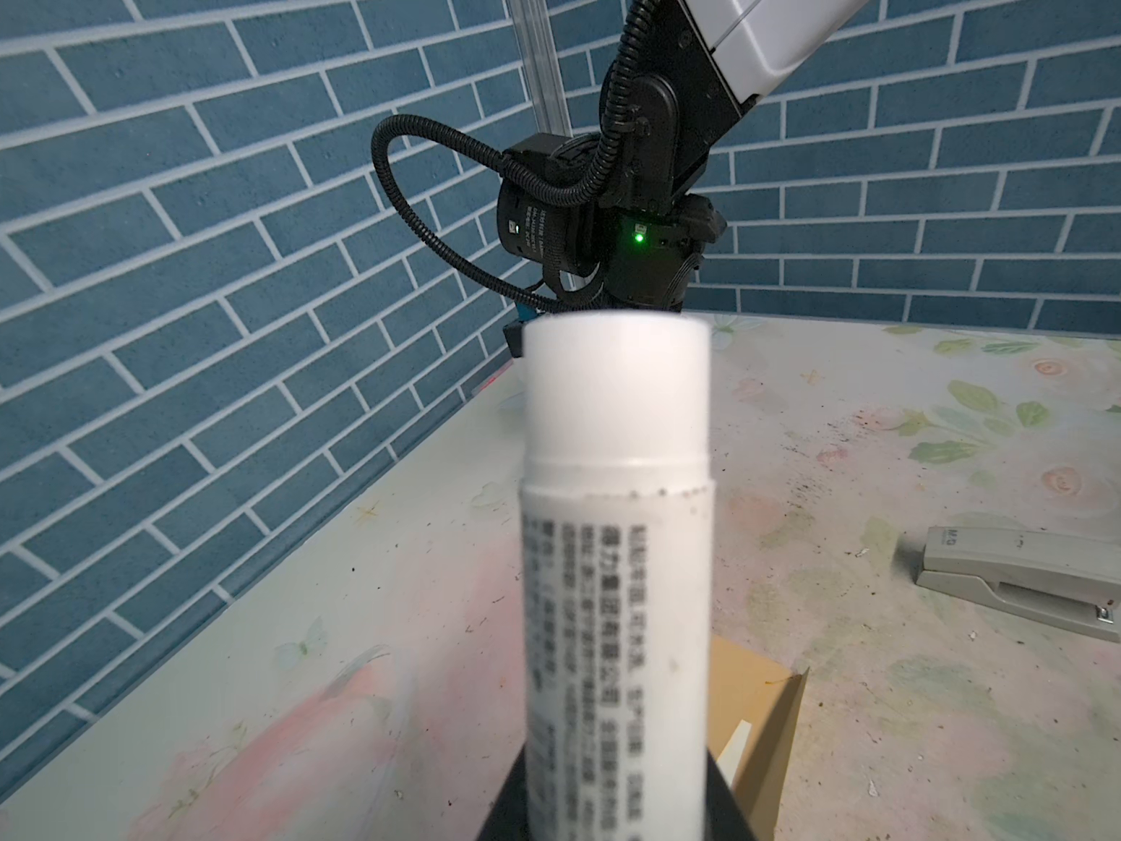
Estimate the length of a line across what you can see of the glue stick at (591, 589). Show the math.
Physical size ≈ 2.2 cm
Edges: (522, 589), (711, 589)
Size in pixels = 711 - 522 = 189 px
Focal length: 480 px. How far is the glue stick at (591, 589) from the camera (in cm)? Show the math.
Depth = focal length · physical size / size in pixels = 480 · 2.2 / 189 = 5.6 cm
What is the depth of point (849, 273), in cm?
61.7
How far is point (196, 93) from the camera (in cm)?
39.3
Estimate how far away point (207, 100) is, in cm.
40.0
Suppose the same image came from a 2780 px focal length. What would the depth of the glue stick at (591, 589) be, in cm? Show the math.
Depth = focal length · physical size / size in pixels = 2780 · 2.2 / 189 = 32.4 cm
